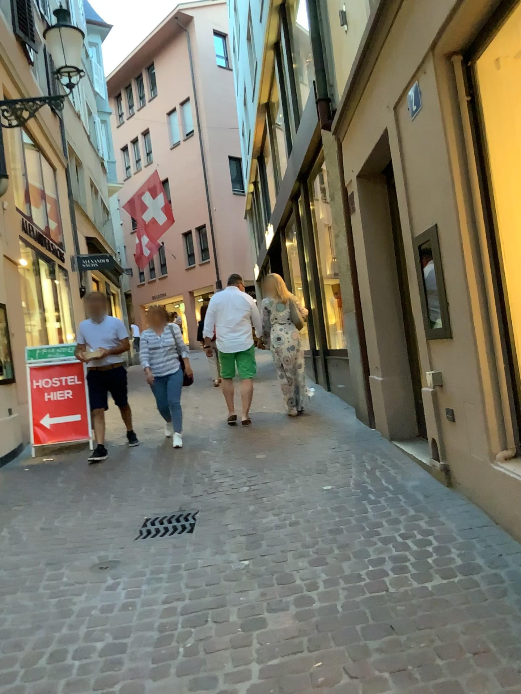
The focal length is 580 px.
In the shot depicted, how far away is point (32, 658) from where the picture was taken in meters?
2.33

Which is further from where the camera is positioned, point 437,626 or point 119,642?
point 119,642

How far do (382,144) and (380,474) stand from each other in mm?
2345

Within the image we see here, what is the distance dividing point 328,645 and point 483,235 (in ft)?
6.63

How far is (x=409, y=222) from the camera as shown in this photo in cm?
359

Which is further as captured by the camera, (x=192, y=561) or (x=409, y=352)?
(x=409, y=352)

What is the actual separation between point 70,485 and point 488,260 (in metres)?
3.74

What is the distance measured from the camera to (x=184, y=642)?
2318 mm

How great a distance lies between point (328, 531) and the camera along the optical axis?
10.5 feet

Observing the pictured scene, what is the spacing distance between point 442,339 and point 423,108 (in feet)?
4.31

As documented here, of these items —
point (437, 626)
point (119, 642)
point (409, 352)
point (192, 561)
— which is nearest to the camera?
point (437, 626)

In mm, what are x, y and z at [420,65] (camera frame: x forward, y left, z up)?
(3102, -864, 1472)

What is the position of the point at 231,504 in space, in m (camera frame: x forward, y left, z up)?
(3.94, 0.20, -1.12)

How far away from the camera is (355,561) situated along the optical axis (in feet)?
9.16

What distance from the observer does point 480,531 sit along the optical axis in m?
2.91

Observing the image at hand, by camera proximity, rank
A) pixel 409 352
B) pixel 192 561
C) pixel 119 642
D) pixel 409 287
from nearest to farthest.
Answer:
pixel 119 642
pixel 192 561
pixel 409 287
pixel 409 352

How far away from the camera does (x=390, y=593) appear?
8.00 ft

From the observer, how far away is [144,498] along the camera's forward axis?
14.2 ft

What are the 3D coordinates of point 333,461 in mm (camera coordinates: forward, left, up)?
(4598, -592, -965)

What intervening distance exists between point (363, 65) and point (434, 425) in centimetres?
256

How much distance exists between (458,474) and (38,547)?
2.55m

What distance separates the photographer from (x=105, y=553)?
10.9 ft

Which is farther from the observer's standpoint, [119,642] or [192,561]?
[192,561]
